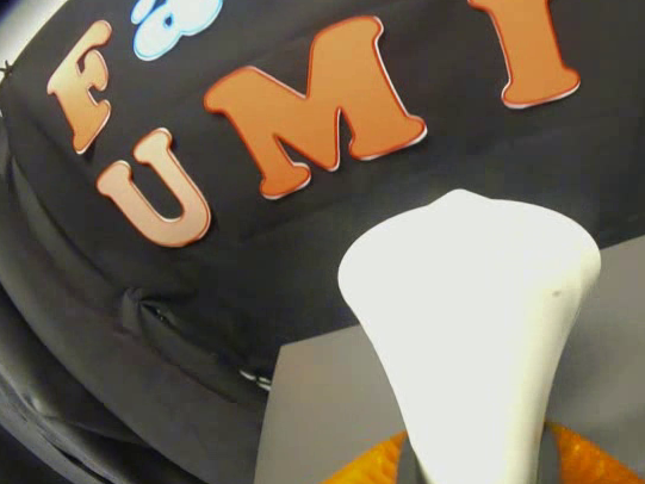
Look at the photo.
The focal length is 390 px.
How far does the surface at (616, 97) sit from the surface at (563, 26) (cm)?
21.8 cm
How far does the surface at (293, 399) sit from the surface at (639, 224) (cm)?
93.9 cm
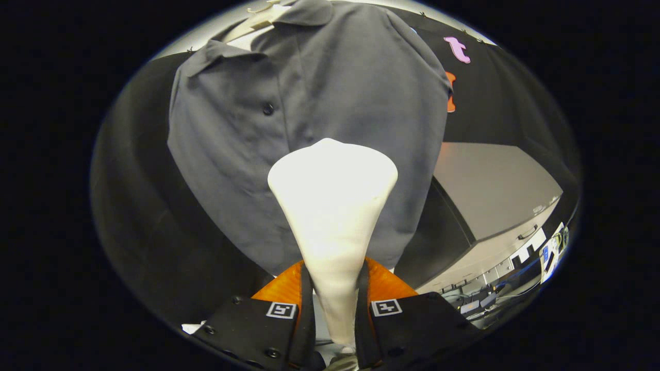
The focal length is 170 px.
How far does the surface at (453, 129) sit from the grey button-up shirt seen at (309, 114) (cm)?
109.6 cm
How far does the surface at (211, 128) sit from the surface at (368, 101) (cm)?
23.1 cm
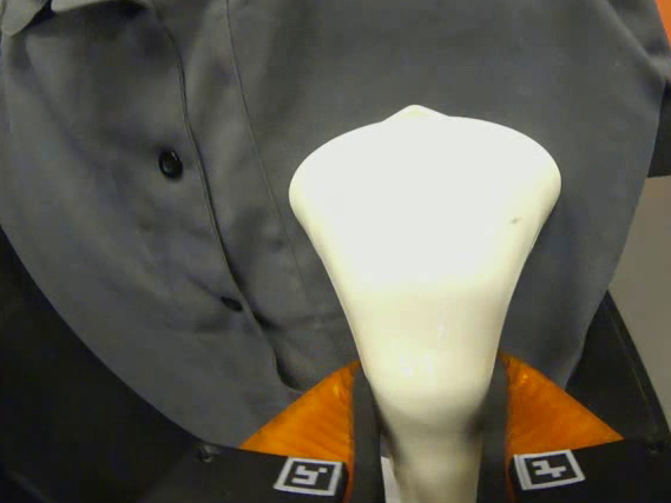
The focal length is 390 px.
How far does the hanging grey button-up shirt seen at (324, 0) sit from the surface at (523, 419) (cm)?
19.4 cm
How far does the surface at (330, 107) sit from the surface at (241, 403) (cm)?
27.6 cm
